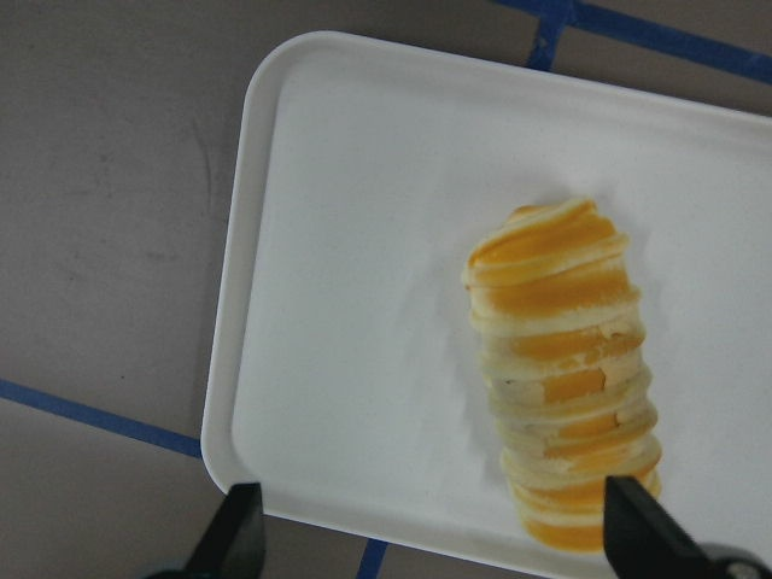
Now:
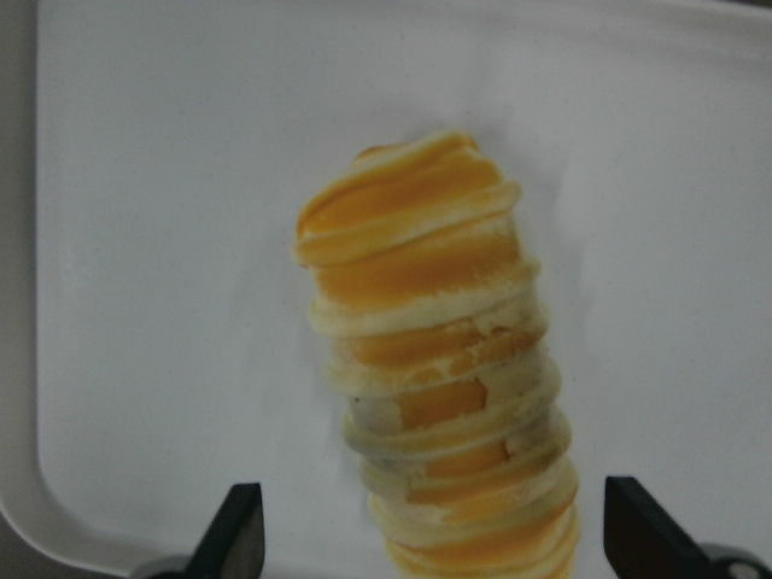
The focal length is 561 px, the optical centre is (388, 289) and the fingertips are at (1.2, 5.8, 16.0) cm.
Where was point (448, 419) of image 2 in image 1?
[578, 396]
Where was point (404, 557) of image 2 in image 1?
[533, 501]
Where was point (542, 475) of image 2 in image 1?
[640, 440]
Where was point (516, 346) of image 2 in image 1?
[628, 347]
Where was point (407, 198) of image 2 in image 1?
[558, 243]
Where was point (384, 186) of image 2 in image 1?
[542, 235]
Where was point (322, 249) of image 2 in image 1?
[498, 275]
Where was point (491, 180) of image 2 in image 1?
[611, 231]
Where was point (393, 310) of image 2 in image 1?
[547, 318]
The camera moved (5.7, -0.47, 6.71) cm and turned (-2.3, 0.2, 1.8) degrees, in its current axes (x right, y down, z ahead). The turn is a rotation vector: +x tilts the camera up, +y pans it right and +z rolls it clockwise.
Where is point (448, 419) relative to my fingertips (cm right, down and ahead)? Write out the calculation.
Match in image 1: (578, 396)
Lens distortion: small
Corrected for the turn = (578, 396) rotated by (2.3, -0.2, -1.8) degrees = (577, 367)
Shift in x = 577 - 448 = 129 px
Pixels from centre = 577 - 388 = 189 px
Depth = (focal length * move right - pixels from centre * move ahead) / shift = (561 * 5.7 - 189 * 6.71) / 129 = (3197.7 - 1268.19) / 129 = 1929.51 / 129 = 15.0 cm
Right of the camera = (x - centre x) * depth / focal length = (448 - 388) * 15.0 / 561 = 1.6 cm
Down from the camera = (y - centre y) * depth / focal length = (419 - 289) * 15.0 / 561 = 3.5 cm
From the fingertips = (right, down, depth) - fingertips = (1.6, 3.5, 15.0) - (1.2, 5.8, 16.0) = (0.4, -2.3, -1.0) cm
Would the fingertips close on that exact spot? no
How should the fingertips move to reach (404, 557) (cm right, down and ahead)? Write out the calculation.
Match in image 1: (533, 501)
Lens distortion: small
Corrected for the turn = (533, 501) rotated by (2.3, -0.2, -1.8) degrees = (535, 471)
Shift in x = 535 - 404 = 131 px
Pixels from centre = 535 - 388 = 147 px
Depth = (focal length * move right - pixels from centre * move ahead) / shift = (561 * 5.7 - 147 * 6.71) / 131 = (3197.7 - 986.37) / 131 = 2211.33 / 131 = 16.9 cm
Right of the camera = (x - centre x) * depth / focal length = (404 - 388) * 16.9 / 561 = 0.5 cm
Down from the camera = (y - centre y) * depth / focal length = (557 - 289) * 16.9 / 561 = 8.1 cm
From the fingertips = (right, down, depth) - fingertips = (0.5, 8.1, 16.9) - (1.2, 5.8, 16.0) = (-0.7, 2.3, 0.9) cm
Would the fingertips close on that exact spot? no
